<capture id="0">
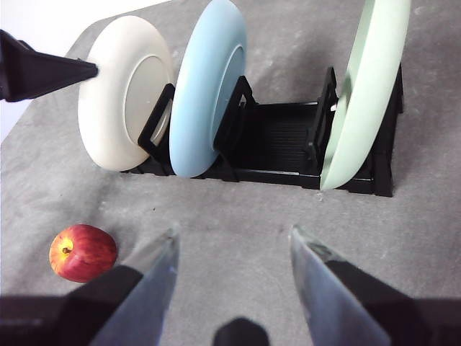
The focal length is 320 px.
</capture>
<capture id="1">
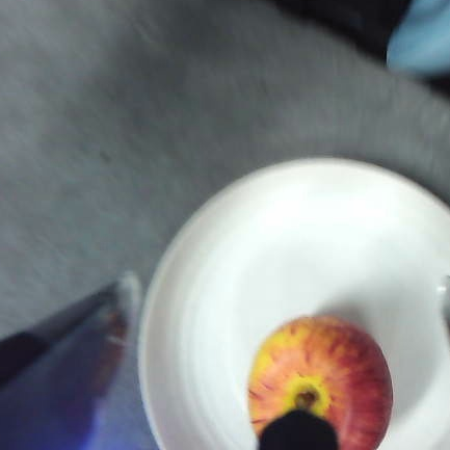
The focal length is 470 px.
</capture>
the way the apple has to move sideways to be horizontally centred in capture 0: right.
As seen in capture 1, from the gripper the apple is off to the right.
